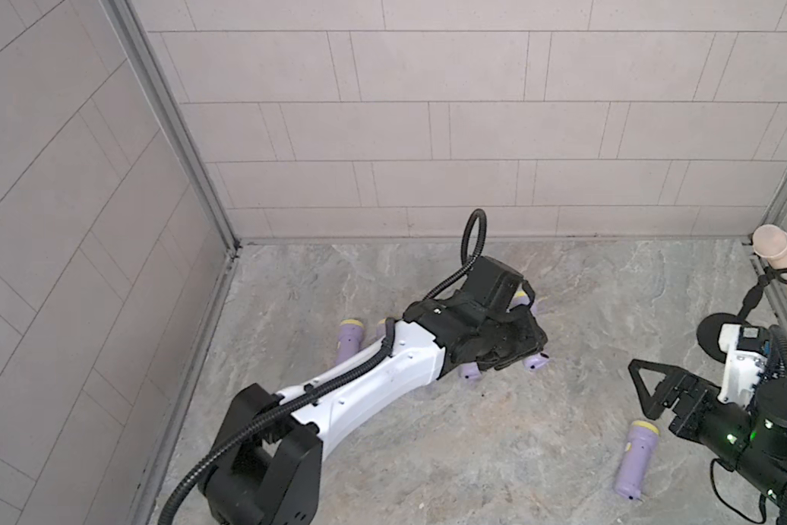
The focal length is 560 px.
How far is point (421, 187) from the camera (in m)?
1.151
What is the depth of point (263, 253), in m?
1.181
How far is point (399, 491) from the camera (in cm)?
86.4
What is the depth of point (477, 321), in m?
0.660
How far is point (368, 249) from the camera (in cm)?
119.4
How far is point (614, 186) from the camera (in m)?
1.148
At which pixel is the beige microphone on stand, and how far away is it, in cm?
(771, 241), 82.3 cm
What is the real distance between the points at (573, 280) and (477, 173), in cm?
29.2
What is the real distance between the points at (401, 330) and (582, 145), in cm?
64.0
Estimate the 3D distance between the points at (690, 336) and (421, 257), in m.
0.556
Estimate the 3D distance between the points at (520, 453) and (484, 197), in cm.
52.8
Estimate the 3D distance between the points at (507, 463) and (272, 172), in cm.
72.1
